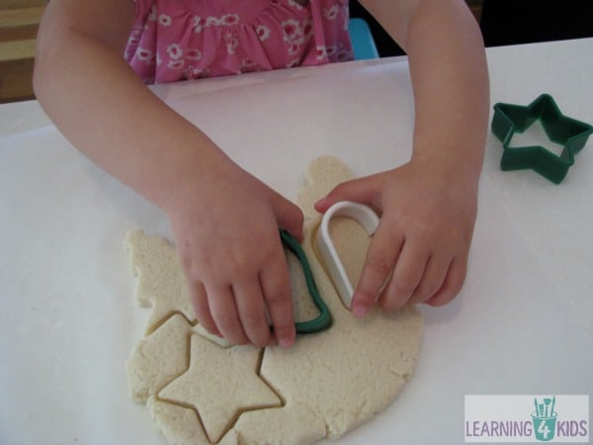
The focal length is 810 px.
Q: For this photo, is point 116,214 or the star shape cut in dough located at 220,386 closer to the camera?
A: the star shape cut in dough located at 220,386
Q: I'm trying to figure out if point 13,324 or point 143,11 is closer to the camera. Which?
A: point 13,324
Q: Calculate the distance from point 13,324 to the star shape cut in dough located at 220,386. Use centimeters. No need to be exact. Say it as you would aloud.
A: fourteen centimetres
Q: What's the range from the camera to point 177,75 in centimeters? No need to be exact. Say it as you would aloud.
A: sixty-six centimetres
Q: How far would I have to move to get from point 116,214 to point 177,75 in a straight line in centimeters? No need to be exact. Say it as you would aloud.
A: fifteen centimetres
